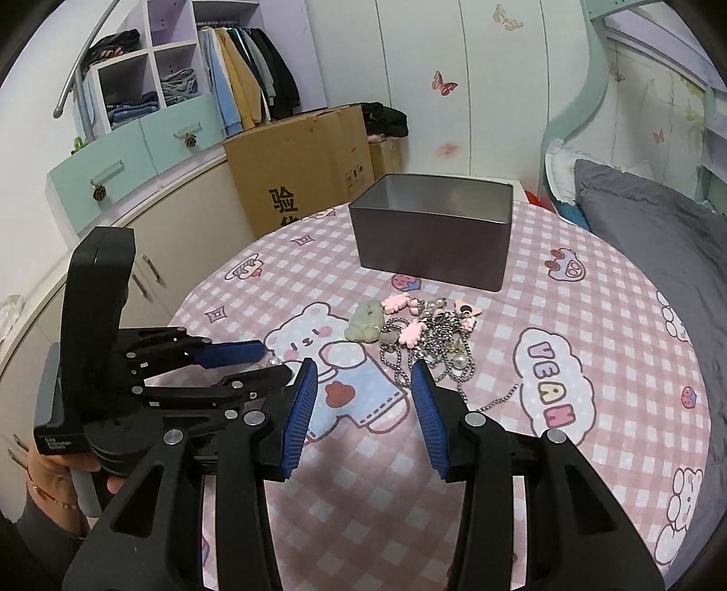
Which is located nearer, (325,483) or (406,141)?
(325,483)

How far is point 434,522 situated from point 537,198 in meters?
1.514

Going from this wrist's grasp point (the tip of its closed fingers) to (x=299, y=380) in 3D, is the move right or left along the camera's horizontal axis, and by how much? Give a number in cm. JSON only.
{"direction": "left", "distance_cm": 2.5}

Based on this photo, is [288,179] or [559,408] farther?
[288,179]

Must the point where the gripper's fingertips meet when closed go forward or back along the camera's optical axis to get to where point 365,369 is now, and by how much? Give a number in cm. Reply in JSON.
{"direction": "forward", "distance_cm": 6.4}

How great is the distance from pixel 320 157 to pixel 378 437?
2.639 feet

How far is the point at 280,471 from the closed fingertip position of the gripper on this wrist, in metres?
0.072

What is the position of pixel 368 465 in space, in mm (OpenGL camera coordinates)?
(3, -97, -141)

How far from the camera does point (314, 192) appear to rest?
868 millimetres

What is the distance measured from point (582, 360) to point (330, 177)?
820mm

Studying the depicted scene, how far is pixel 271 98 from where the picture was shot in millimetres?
1027

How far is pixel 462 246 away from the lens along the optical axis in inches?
8.44

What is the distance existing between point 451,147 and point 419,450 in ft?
4.683

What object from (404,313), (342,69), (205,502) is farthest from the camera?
(342,69)

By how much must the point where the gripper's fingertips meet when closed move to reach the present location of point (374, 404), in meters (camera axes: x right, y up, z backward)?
(0.007, -0.033, -0.043)

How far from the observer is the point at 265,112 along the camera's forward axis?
1013 millimetres

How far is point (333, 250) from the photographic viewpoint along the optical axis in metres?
0.316

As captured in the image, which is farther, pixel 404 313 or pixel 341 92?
pixel 341 92

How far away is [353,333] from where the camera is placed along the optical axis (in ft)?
0.712

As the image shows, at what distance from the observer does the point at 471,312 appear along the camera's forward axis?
20.9 cm

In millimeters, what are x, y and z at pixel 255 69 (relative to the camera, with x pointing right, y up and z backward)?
(-481, 1018, -891)

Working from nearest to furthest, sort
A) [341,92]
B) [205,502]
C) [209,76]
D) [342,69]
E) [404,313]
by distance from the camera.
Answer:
1. [205,502]
2. [404,313]
3. [209,76]
4. [342,69]
5. [341,92]

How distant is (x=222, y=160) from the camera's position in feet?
2.912

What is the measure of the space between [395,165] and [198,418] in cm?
135.8

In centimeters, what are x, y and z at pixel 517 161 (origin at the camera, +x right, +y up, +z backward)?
(77.2, 67.2, -113.1)

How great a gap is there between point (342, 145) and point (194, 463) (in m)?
0.923

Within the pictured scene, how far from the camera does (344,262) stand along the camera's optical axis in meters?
0.294
